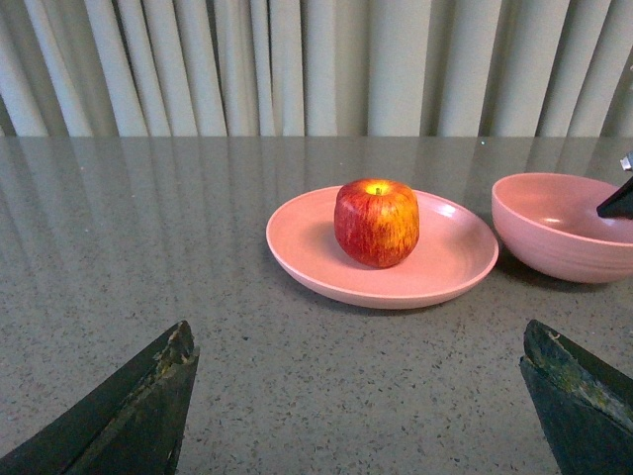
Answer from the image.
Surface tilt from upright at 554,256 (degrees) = 24
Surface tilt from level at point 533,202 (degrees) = 65
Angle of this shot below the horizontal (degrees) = 29
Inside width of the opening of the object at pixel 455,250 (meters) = 0.184
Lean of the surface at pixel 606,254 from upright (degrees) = 20
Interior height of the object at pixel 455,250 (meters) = 0.026
